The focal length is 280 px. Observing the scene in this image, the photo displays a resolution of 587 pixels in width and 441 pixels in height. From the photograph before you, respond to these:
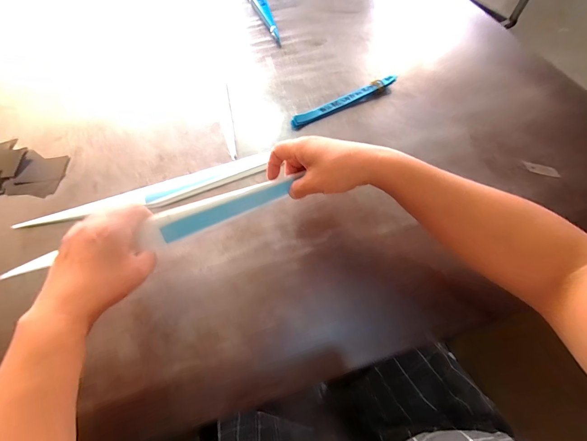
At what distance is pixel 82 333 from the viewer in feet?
0.787

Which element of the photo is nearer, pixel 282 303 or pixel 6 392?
pixel 6 392

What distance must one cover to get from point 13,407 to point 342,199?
379 millimetres

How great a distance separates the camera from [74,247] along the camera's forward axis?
257 millimetres

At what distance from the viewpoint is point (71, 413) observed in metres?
0.230

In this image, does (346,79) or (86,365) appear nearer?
(86,365)

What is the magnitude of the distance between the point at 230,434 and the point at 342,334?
0.352m

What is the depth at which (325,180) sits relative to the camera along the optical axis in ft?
0.952

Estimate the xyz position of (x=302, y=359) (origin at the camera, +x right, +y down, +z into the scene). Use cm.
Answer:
(1.0, 15.8, 31.4)

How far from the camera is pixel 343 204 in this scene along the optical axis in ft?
1.305

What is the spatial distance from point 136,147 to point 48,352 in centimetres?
34.7

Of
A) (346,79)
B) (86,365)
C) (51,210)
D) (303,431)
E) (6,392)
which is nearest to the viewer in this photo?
(6,392)

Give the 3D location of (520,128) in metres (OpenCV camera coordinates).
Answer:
(0.402, -0.163, 0.487)

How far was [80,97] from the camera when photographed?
1.834 ft

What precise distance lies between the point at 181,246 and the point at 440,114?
48.0cm

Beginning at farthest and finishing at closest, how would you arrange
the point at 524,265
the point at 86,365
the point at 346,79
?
the point at 346,79 → the point at 86,365 → the point at 524,265

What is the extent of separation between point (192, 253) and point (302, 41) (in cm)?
53.8

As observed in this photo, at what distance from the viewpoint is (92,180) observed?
437 millimetres

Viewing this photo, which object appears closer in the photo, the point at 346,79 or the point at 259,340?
the point at 259,340

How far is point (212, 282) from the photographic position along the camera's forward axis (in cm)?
34.3

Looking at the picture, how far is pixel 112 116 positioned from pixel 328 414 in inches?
26.31

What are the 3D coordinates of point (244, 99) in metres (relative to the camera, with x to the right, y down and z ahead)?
(-0.094, -0.230, 0.523)

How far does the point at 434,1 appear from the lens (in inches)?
29.98
